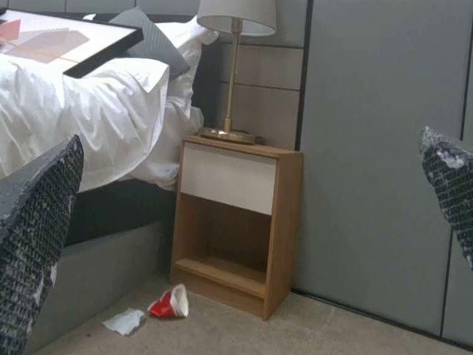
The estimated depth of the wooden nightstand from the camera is 1.41 metres.
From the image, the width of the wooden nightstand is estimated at 0.47 metres.
